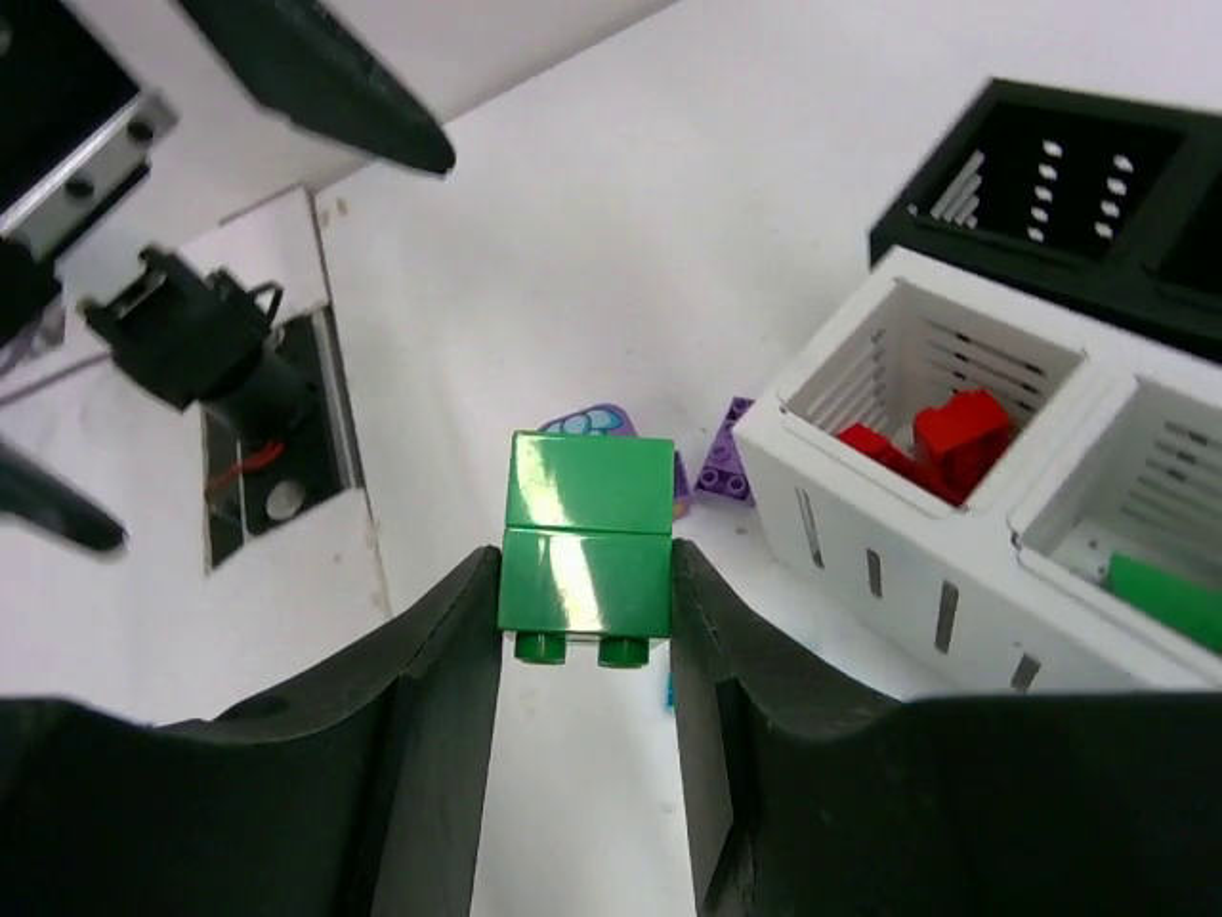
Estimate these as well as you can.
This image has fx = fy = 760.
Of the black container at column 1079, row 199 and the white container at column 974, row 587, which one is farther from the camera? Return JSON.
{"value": "black container"}
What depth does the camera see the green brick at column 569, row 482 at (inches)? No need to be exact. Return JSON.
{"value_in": 6}
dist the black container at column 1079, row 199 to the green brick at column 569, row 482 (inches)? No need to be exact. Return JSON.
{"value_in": 13}
